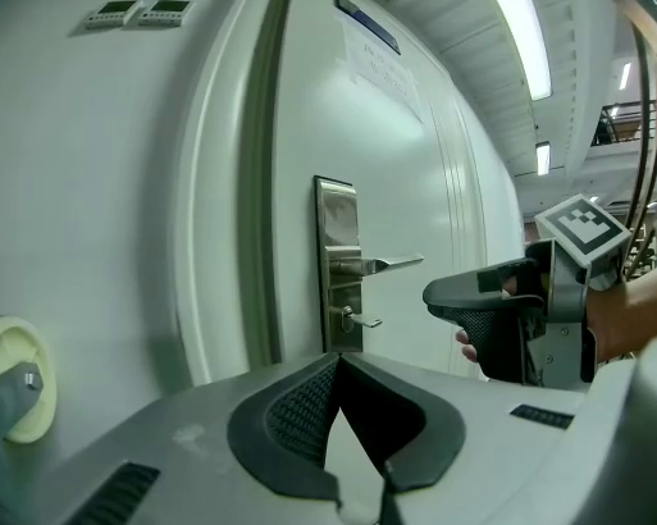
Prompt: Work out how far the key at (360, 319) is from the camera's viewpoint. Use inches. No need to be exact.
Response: approximately 11 inches

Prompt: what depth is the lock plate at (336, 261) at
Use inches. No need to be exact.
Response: approximately 10 inches

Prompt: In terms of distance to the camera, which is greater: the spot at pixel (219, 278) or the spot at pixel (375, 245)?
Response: the spot at pixel (375, 245)

